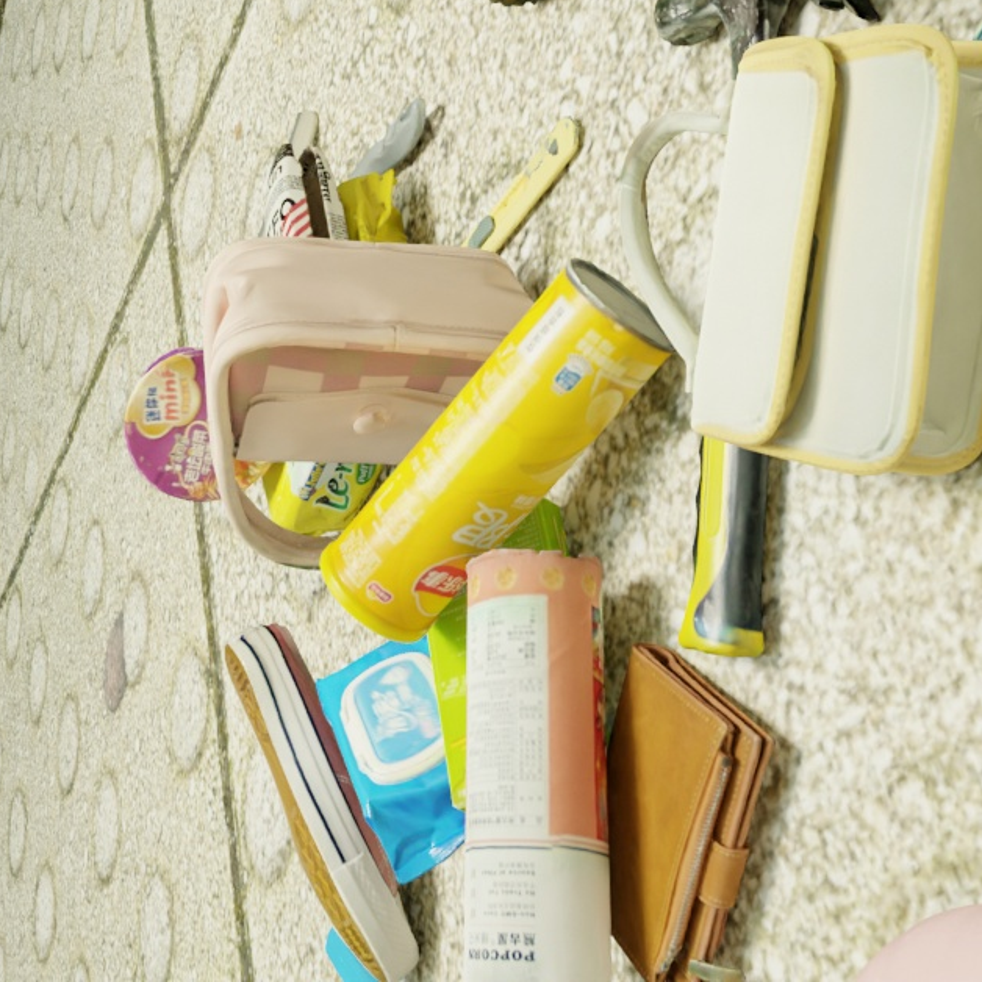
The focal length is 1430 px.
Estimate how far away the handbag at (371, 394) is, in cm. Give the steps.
Edge pixels: (311, 237), (311, 568)
Physical size ≈ 20.1 cm
Size in pixels = 568 - 237 = 331 px
Depth = focal length · physical size / size in pixels = 1430 · 20.1 / 331 = 86.8 cm
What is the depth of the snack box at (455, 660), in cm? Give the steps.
Edge pixels: (558, 507), (448, 785)
Physical size ≈ 16.1 cm
Size in pixels = √((558 - 448)² + (785 - 507)²) = 299 px
Depth = focal length · physical size / size in pixels = 1430 · 16.1 / 299 = 77.0 cm
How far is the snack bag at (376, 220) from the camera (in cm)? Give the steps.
Edge pixels: (392, 170), (296, 533)
Physical size ≈ 26.7 cm
Size in pixels = √((392 - 296)² + (533 - 170)²) = 375 px
Depth = focal length · physical size / size in pixels = 1430 · 26.7 / 375 = 101.8 cm
